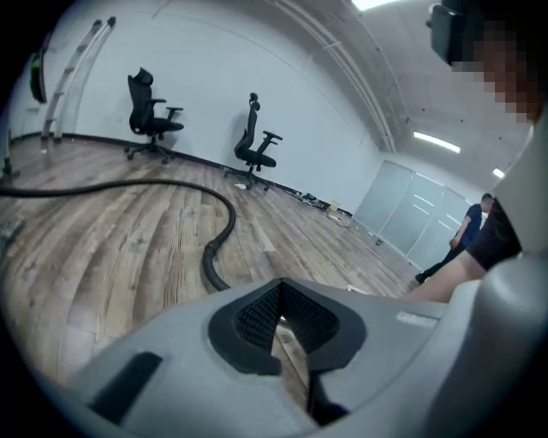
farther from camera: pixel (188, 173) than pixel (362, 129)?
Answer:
no
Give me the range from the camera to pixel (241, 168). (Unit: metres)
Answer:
~2.11m
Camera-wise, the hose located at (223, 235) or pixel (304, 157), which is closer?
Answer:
the hose located at (223, 235)
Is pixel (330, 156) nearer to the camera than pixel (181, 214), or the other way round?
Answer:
pixel (181, 214)
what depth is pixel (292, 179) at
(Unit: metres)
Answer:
~2.68m
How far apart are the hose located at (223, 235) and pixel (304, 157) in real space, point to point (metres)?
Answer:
~2.47m
